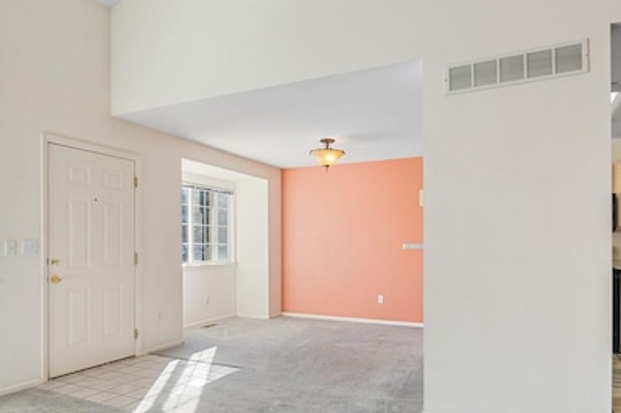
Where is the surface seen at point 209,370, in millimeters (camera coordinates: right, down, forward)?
(-967, 1577, 4042)

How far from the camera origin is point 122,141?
4.62 metres

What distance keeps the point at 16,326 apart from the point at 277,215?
4378 millimetres

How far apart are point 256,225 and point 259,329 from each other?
1.91 m

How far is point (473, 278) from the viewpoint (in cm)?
277

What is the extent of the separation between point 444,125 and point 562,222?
952 mm

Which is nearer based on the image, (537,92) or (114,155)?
(537,92)

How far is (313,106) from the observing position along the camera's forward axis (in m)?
4.07

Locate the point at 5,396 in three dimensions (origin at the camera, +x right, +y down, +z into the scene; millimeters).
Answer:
(-2409, 1508, 3334)

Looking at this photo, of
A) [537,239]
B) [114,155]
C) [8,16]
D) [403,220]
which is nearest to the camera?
[537,239]

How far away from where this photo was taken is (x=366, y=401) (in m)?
3.17

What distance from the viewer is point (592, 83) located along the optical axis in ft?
8.37

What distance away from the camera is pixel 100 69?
175 inches

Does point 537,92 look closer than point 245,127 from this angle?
Yes

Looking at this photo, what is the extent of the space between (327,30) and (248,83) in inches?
30.2

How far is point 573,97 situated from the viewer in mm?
2590

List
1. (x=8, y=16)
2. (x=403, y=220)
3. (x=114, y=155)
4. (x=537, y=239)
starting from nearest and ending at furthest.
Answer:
1. (x=537, y=239)
2. (x=8, y=16)
3. (x=114, y=155)
4. (x=403, y=220)

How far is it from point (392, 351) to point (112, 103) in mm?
3944

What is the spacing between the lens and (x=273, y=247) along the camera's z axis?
23.9ft

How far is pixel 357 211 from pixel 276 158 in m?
1.51

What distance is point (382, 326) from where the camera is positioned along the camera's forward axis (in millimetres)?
6262

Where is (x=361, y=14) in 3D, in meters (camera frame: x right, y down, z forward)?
(0.37, -1.35, 3.25)

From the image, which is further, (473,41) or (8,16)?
(8,16)
